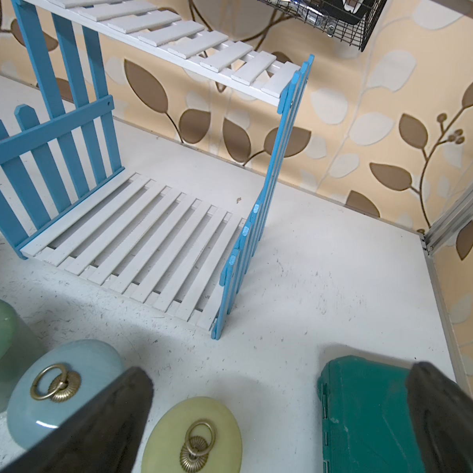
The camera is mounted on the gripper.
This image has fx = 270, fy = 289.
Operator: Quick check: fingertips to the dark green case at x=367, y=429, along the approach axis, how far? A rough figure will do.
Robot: 11 centimeters.
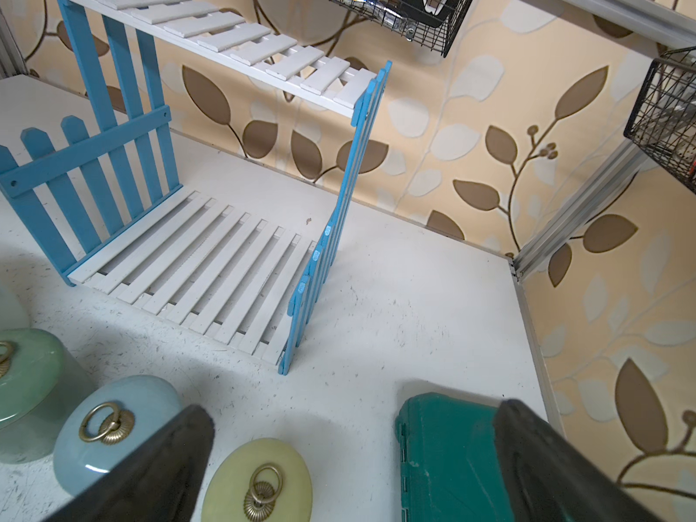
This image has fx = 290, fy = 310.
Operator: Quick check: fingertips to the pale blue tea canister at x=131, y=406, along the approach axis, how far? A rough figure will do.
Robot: 9 centimeters.
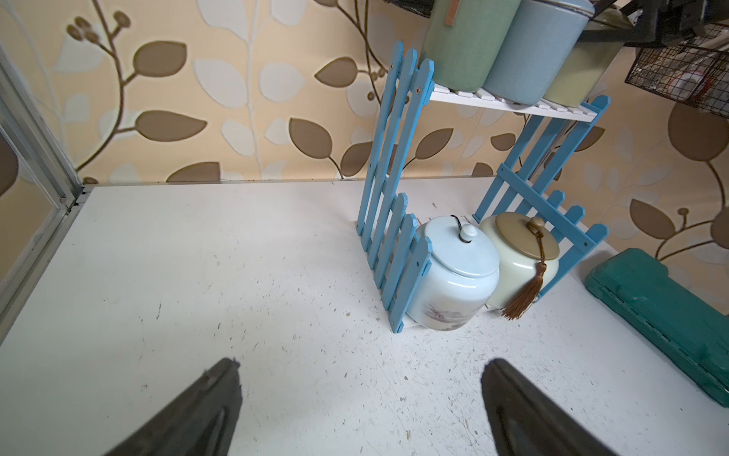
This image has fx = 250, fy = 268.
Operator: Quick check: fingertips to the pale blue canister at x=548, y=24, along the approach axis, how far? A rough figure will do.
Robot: 25 centimeters.
